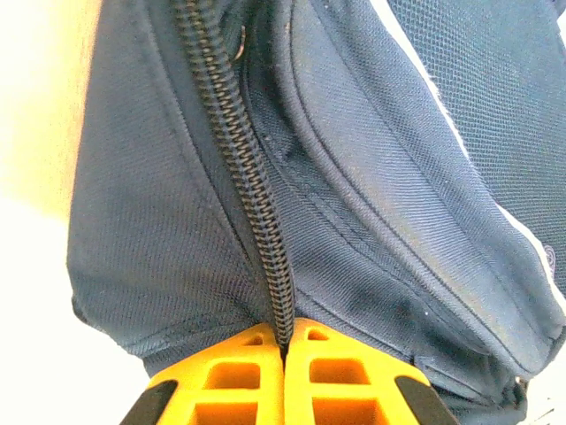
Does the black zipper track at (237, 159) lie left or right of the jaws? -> left
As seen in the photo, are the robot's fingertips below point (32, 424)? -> no
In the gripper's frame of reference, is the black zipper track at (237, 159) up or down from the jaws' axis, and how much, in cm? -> up 5.1
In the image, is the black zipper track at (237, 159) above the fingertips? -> yes
